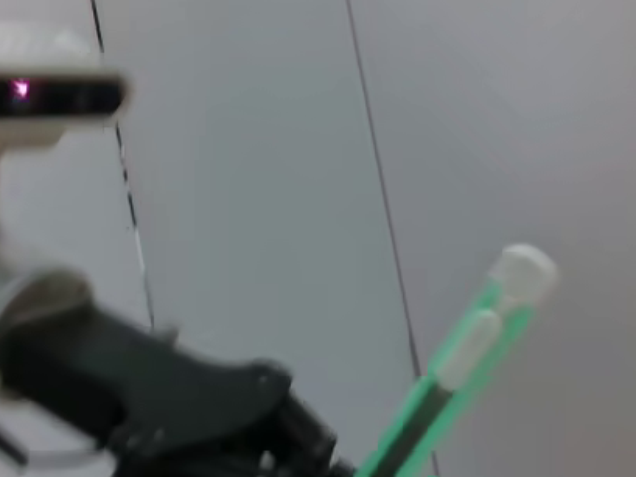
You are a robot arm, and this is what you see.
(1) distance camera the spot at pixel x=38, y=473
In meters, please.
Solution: Around 0.977 meters.
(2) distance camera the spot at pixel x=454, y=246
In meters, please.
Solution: Around 0.723 meters.
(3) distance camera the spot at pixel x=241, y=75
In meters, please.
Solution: Around 0.891 meters.
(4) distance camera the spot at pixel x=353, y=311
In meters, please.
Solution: Around 0.819 meters.
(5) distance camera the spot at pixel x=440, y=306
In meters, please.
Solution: Around 0.741 meters.
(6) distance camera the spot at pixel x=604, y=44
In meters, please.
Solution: Around 0.608 meters.
